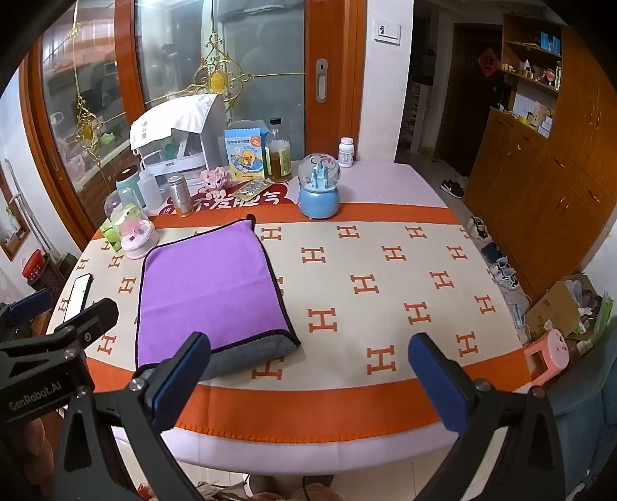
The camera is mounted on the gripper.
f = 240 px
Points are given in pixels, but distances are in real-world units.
How distant is the spot at pixel (x=351, y=402) from the spot at pixel (x=260, y=102)? A rough figure will do. The distance is about 35 in.
How distant is the spot at pixel (x=245, y=83) from the spot at pixel (x=249, y=72)? A rough figure will do. The distance is about 2 in.
How distant is the spot at pixel (x=240, y=343) from the spot at pixel (x=314, y=83)? A rough figure will do. The distance is about 31 in.
Seen from the camera, which is farther off, the spot at pixel (x=249, y=72) or the spot at pixel (x=260, y=102)? I think the spot at pixel (x=260, y=102).
I'd like the distance from the camera to the spot at pixel (x=383, y=366). A rough figure will do. Depth: 13 in.
i need the depth for the spot at pixel (x=245, y=83)
A rough figure will do. Close to 24 in.
